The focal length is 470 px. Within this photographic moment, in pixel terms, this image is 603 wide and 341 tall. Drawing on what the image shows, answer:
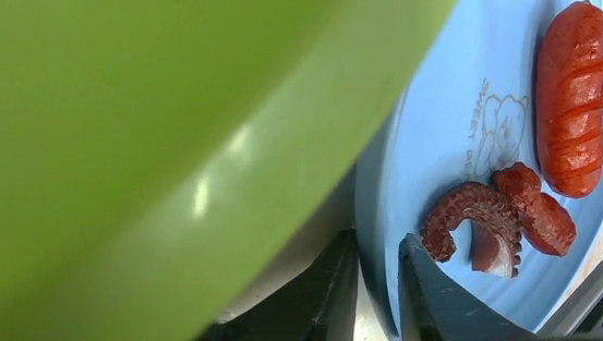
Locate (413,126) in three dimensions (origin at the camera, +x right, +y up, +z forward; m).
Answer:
(0.037, 0.014, 0.151)

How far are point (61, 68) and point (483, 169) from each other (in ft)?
0.496

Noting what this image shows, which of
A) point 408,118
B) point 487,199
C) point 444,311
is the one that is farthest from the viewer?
point 487,199

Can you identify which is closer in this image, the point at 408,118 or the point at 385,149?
the point at 385,149

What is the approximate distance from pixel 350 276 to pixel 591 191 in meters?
0.166

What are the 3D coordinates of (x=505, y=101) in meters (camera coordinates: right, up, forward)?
(0.083, 0.028, 0.182)

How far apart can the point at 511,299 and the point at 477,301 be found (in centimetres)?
14.6

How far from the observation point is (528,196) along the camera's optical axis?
0.182m

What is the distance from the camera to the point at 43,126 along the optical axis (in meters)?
0.089

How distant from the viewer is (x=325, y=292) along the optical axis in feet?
0.310

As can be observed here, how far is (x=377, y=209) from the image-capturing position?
122 millimetres

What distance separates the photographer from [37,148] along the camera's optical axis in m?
0.088

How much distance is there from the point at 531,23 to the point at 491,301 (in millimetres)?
122

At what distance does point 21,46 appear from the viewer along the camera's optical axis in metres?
0.086

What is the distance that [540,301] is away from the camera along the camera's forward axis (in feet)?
0.703

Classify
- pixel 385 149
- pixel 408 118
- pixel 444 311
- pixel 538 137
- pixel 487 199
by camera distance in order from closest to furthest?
pixel 444 311 → pixel 385 149 → pixel 408 118 → pixel 487 199 → pixel 538 137

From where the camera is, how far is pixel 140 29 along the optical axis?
0.094 m

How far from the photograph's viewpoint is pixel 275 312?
0.086m

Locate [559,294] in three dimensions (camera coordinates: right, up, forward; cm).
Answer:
(12.9, -6.2, 21.6)

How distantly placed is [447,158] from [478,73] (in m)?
0.033

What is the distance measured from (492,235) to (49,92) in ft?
0.506

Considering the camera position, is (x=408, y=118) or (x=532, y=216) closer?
(x=408, y=118)

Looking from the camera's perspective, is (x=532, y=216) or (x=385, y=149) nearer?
(x=385, y=149)
